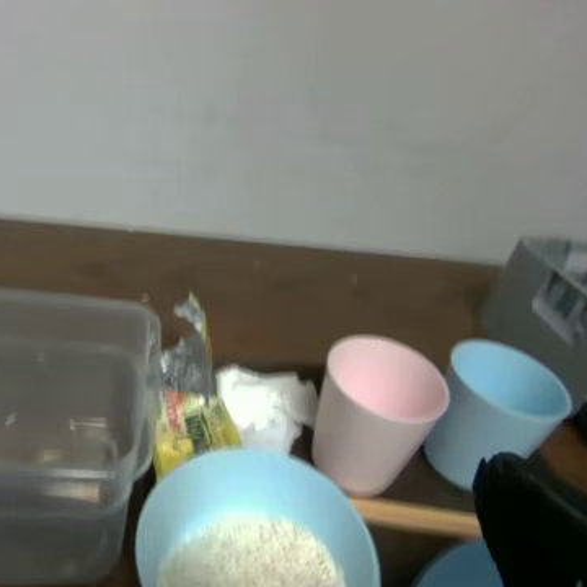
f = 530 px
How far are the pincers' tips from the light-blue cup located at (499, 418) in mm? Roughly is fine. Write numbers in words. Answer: Two hundred eighty-two millimetres
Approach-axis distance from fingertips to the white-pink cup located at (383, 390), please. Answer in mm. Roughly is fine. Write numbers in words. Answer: Two hundred twenty millimetres
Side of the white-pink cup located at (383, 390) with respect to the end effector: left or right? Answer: Right
